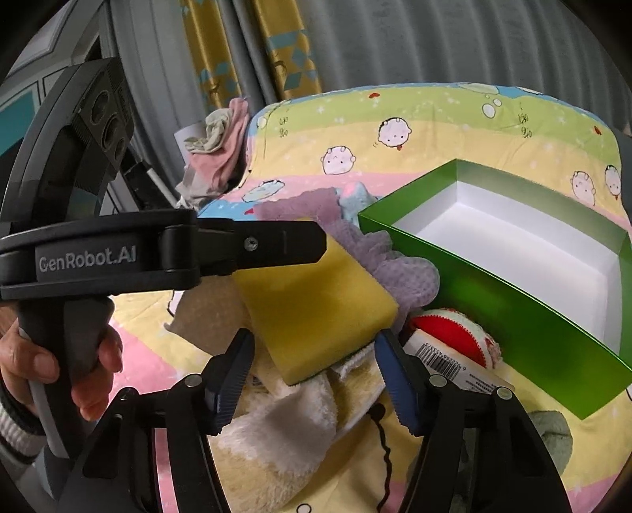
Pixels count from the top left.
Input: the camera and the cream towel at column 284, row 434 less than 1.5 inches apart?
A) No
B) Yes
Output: A
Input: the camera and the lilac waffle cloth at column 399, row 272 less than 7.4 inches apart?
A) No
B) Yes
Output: B
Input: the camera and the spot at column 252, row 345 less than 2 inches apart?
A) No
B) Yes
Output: A
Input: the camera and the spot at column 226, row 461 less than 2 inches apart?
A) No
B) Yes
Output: A
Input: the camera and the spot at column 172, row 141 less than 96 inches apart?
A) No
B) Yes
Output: B
